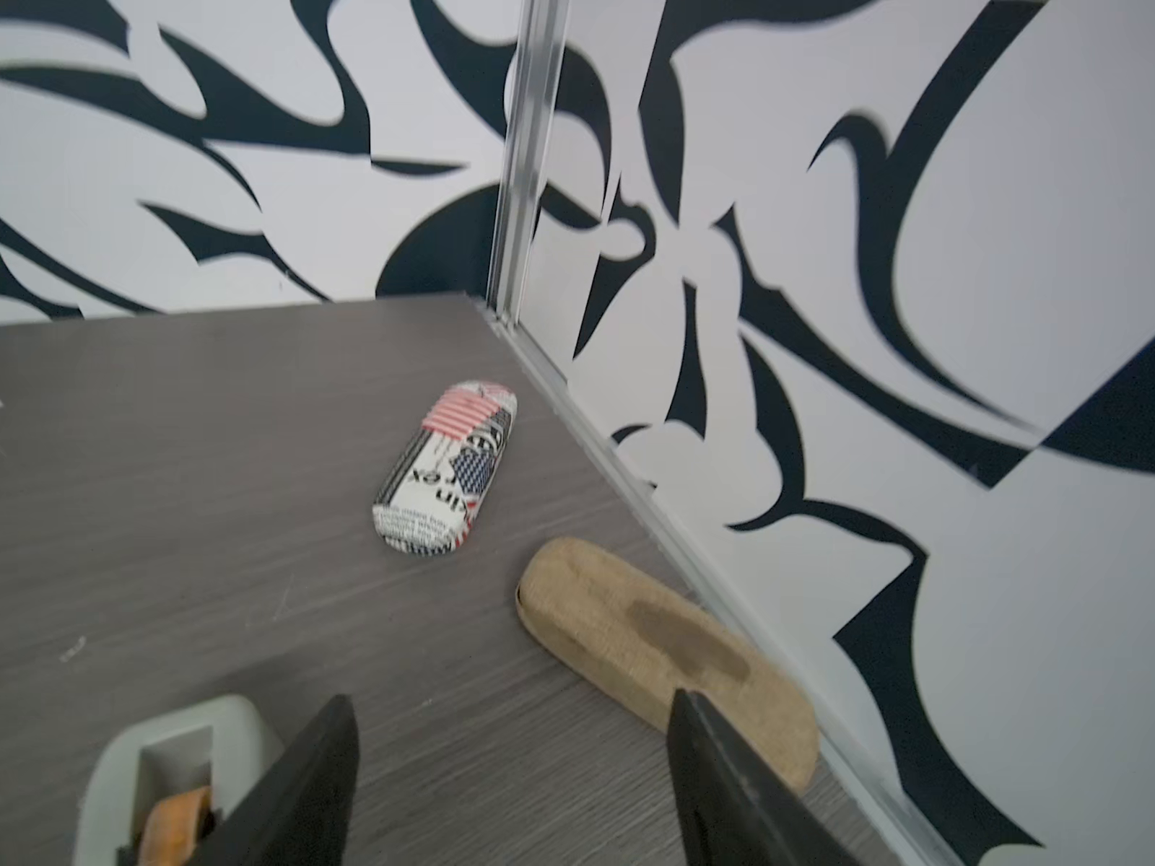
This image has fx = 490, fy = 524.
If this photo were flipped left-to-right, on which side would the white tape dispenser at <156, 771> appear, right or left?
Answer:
right
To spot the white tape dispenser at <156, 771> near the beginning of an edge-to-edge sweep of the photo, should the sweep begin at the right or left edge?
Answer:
left
